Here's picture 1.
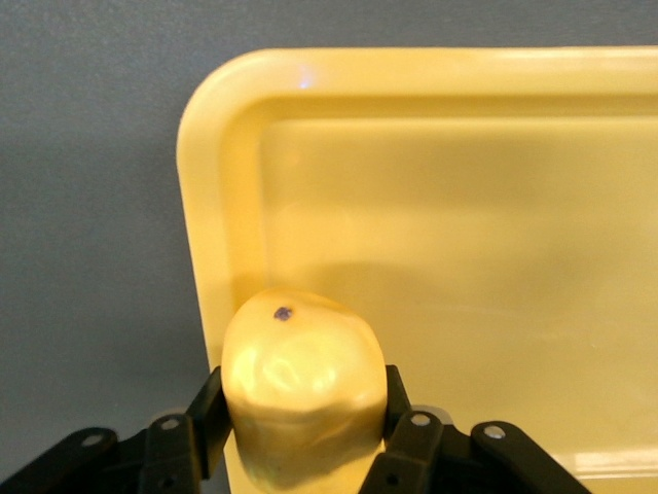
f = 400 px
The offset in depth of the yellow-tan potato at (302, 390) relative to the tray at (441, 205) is -0.057 m.
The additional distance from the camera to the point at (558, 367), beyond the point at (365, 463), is 0.079 m.
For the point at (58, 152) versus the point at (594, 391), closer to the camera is the point at (58, 152).
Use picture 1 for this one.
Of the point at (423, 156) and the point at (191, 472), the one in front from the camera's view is the point at (191, 472).
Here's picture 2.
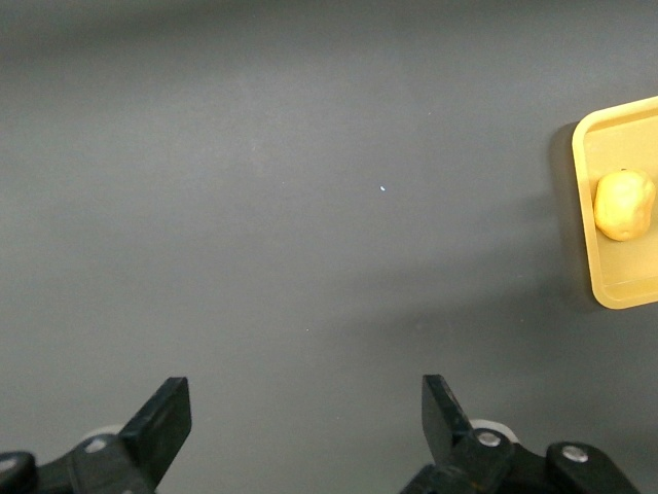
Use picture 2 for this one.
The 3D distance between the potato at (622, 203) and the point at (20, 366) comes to 0.868 m.
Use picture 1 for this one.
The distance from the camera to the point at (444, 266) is 0.187 m.
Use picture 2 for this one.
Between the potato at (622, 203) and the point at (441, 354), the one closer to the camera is the potato at (622, 203).
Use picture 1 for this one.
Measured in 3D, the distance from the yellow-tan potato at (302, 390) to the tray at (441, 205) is 0.101 m.
